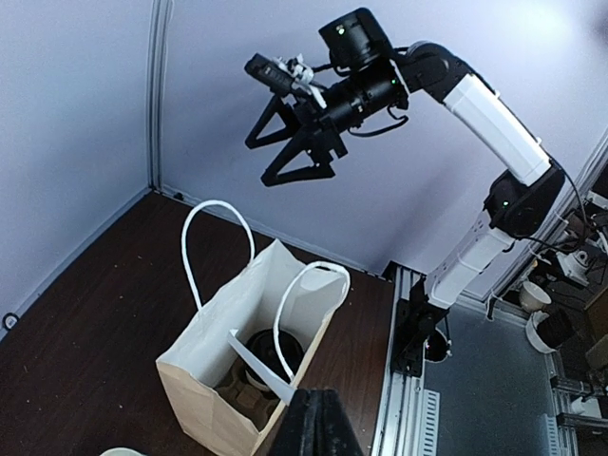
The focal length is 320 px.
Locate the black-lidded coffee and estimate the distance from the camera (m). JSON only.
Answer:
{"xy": [261, 345], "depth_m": 0.428}

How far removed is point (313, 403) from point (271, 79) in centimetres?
30.5

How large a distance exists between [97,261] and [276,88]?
0.558m

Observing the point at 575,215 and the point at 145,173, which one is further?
the point at 145,173

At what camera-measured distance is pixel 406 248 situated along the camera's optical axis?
792mm

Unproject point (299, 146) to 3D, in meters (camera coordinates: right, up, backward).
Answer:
(-0.013, 0.094, -0.324)

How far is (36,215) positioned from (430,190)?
0.839 m

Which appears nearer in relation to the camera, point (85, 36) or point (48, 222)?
point (85, 36)

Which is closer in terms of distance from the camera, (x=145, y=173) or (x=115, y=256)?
(x=115, y=256)

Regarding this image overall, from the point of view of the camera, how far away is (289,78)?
309 mm

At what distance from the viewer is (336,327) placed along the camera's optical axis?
2.105 ft

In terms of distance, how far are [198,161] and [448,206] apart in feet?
2.098

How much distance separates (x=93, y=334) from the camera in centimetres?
47.5

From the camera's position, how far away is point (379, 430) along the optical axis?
48.8 centimetres

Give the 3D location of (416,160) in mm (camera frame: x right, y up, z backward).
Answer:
(224, 166, -651)

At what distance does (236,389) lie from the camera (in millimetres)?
489

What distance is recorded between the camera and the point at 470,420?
0.526 m

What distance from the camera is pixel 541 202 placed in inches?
14.26
